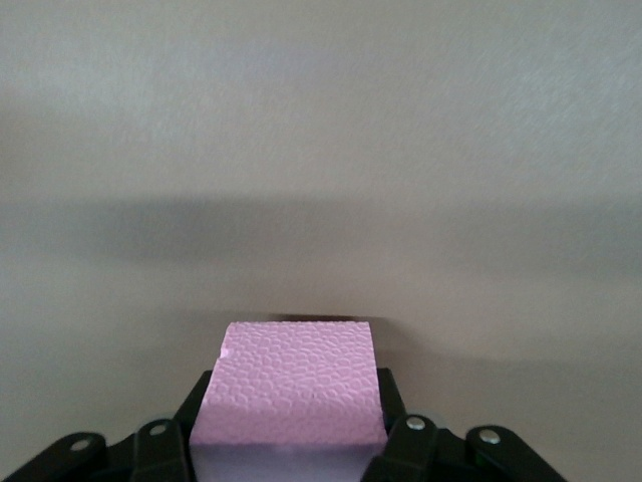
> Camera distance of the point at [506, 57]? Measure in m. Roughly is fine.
0.15
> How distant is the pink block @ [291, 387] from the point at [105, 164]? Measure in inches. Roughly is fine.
5
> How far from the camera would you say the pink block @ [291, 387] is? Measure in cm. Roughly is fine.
12
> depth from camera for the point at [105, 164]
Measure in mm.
178
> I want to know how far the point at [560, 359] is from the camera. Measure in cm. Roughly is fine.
17
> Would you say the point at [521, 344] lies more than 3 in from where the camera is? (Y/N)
Y
